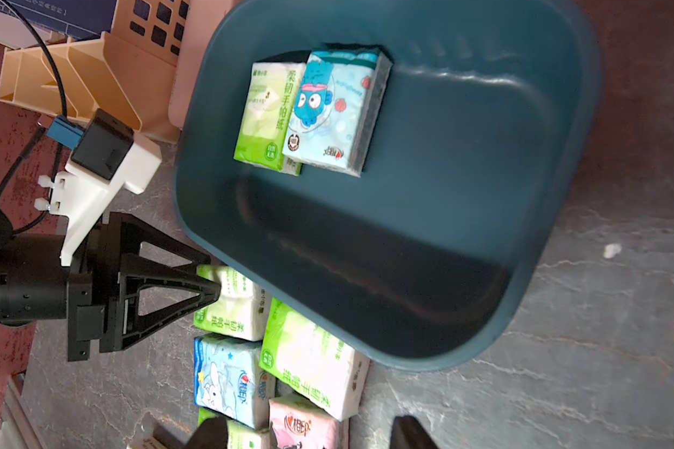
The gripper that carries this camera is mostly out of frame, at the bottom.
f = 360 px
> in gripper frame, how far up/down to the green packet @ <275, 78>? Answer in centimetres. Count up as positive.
6.3
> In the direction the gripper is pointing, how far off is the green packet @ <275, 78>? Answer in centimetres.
22.5
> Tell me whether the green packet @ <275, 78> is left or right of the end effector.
left
